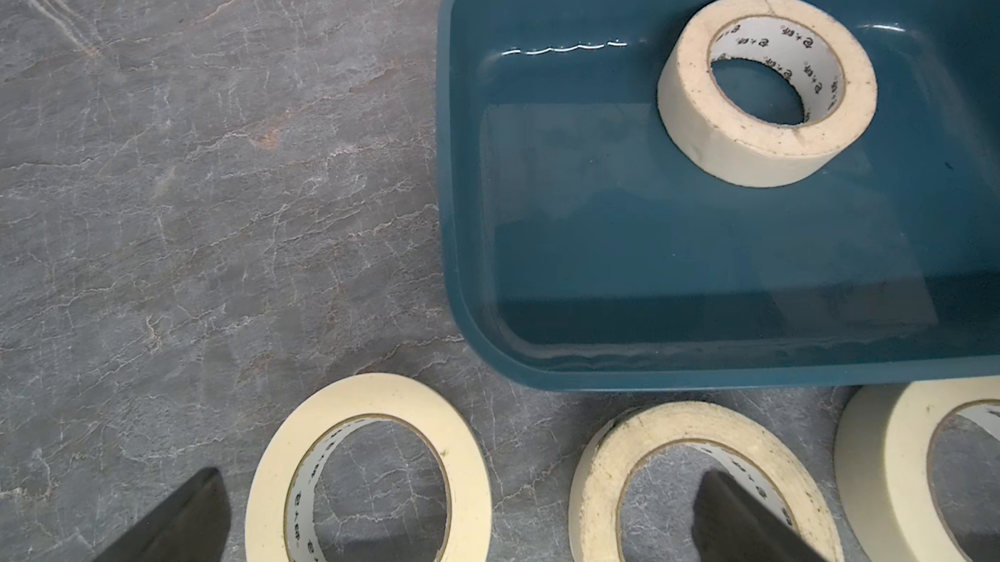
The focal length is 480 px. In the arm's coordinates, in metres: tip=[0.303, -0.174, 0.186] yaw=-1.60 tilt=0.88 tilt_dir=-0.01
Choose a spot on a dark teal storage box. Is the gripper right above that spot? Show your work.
Dark teal storage box: at (683, 263)
Where the gripper would land: (462, 467)
Error right in the image ≈ 0.133 m
Error up in the image ≈ 0.103 m
Image right, in the arm's axes = (cos(yaw), sin(yaw)) = (cos(-1.60), sin(-1.60)) = (-0.029, -1.000)
Image up, in the arm's axes = (-sin(yaw), cos(yaw)) = (1.000, -0.029)
Move = error right × image right + error up × image up = 0.133 × (-0.029, -1.000) + 0.103 × (1.000, -0.029) = (0.099, -0.136) m
Goal = tip + move = (0.303, -0.174) + (0.099, -0.136) = (0.402, -0.310) m
Length of the move = √(0.099² + (-0.136)²) = 0.168 m
Lined up (within 0.02 m)? 0.168 ≥ 0.02, so no
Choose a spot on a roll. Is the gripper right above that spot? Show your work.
Roll: at (366, 506)
Where the gripper would land: (462, 467)
Error right in the image ≈ -0.051 m
Error up in the image ≈ -0.019 m
Image right, in the arm's axes = (cos(yaw), sin(yaw)) = (cos(-1.60), sin(-1.60)) = (-0.029, -1.000)
Image up, in the arm's axes = (-sin(yaw), cos(yaw)) = (1.000, -0.029)
Move = error right × image right + error up × image up = -0.051 × (-0.029, -1.000) + (-0.019) × (1.000, -0.029) = (-0.018, 0.052) m
Goal = tip + move = (0.303, -0.174) + (-0.018, 0.052) = (0.285, -0.122) m
Length of the move = √((-0.018)² + 0.052²) = 0.055 m
Lined up (within 0.02 m)? 0.055 ≥ 0.02, so no
